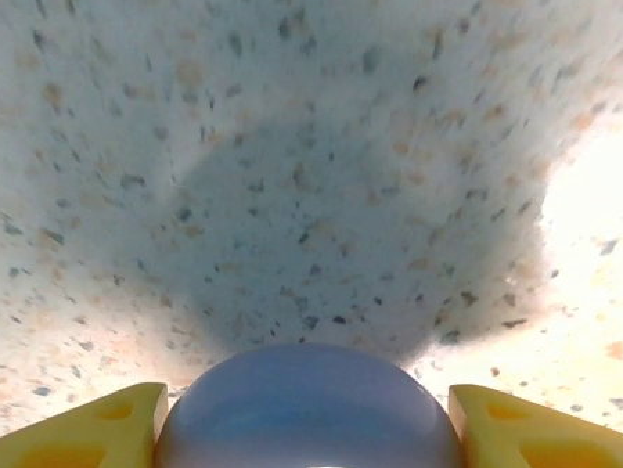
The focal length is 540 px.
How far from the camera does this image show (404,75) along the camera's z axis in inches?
3.17

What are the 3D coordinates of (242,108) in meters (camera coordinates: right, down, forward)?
(-0.011, -0.020, 0.086)

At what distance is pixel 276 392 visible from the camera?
79 mm

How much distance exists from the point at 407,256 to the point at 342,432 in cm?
3.3

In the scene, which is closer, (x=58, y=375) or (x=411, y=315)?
(x=411, y=315)

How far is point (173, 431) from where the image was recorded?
80 millimetres

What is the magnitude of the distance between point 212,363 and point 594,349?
0.07 meters

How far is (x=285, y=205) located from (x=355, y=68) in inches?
1.04

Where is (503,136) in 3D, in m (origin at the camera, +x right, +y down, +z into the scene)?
(0.029, -0.015, 0.083)

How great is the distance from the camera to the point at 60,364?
121 millimetres

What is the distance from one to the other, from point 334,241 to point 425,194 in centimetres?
1.8

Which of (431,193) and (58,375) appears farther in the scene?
(58,375)

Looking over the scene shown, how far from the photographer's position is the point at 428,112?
0.272 ft

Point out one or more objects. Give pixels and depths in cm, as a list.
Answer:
- round purple charging case (312, 443): 7.5 cm

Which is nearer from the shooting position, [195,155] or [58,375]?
[195,155]

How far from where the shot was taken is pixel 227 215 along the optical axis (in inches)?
3.79

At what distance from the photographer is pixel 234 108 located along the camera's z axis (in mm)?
86

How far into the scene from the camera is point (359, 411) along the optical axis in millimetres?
78
